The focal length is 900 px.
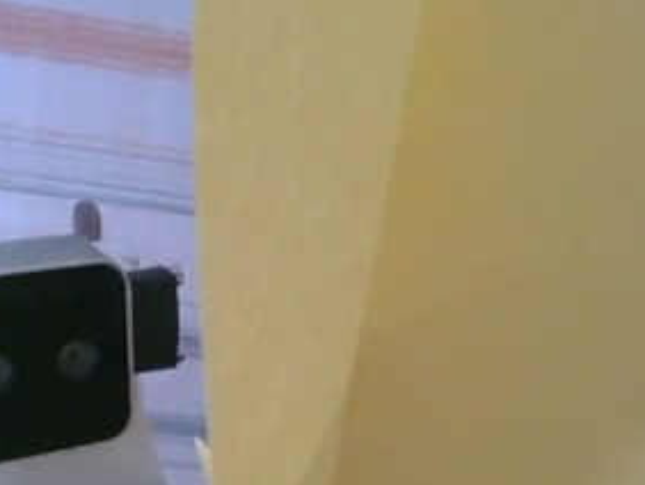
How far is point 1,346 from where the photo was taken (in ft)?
0.58

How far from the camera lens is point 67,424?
0.19 metres

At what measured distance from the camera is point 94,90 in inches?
26.96

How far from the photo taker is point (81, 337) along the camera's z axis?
184mm

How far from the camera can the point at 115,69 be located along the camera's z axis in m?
0.69

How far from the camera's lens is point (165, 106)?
2.294ft

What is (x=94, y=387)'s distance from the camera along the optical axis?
187 millimetres

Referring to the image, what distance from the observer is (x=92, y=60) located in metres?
0.68

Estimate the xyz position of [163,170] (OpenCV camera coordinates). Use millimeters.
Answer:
(-124, -55, 703)

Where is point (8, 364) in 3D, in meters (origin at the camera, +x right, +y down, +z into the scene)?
(-0.064, 0.025, 0.178)

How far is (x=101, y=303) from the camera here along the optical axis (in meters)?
0.18
